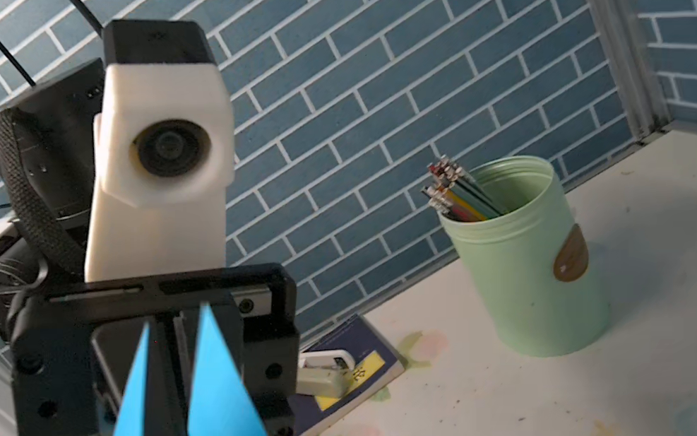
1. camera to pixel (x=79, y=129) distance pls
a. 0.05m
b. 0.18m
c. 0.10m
b. 0.18m
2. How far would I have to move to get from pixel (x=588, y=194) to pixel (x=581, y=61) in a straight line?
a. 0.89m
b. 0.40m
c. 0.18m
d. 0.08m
c. 0.18m
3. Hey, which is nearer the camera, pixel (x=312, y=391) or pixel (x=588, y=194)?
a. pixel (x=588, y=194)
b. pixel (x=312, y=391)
b. pixel (x=312, y=391)
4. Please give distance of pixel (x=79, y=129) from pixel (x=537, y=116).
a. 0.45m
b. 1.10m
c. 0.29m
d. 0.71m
d. 0.71m
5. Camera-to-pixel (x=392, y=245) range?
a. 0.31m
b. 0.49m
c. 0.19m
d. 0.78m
d. 0.78m
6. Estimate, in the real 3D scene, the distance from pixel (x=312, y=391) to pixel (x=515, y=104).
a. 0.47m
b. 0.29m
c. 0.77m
a. 0.47m
